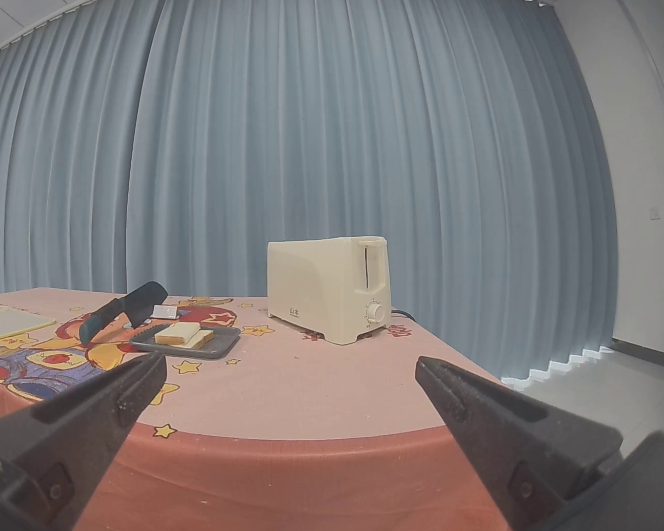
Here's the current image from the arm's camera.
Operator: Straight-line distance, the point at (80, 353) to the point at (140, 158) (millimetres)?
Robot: 1231 millimeters.
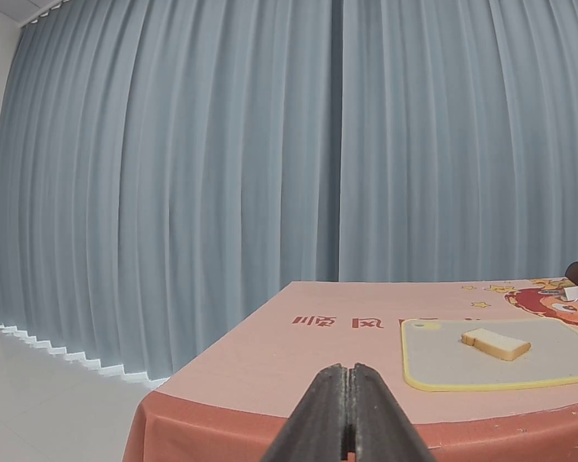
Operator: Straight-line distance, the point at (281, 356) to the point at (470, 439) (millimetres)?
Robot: 220 millimeters.
